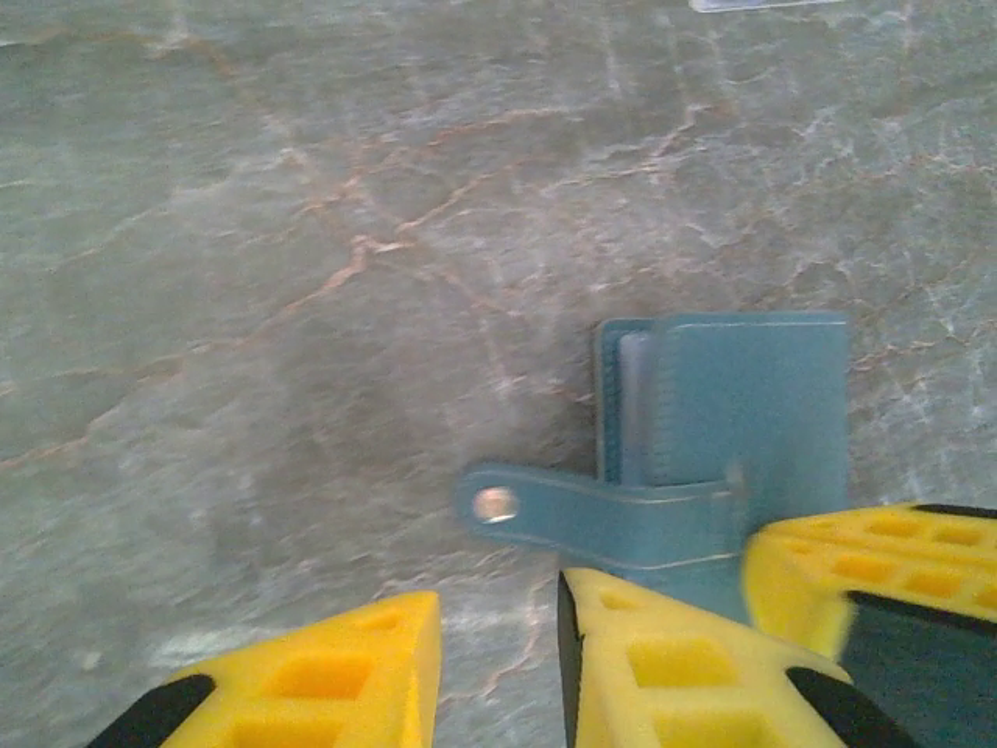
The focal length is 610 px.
Give the depth of the small metal snap relative to the camera. No need to be exact. 0.17 metres.
